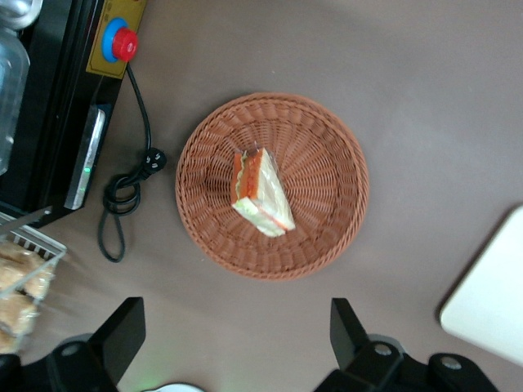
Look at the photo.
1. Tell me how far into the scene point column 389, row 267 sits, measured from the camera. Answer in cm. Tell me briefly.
Roughly 56.3 centimetres.
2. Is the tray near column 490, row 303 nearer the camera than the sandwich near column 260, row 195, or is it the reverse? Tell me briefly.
The sandwich is the nearer one.
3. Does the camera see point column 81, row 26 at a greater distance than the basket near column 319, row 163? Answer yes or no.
No
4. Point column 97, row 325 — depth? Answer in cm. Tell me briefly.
62.5 centimetres, roughly.
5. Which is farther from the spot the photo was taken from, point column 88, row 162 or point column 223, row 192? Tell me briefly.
Point column 223, row 192 is farther.
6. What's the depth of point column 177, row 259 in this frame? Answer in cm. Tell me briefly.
Looks like 57.9 centimetres.
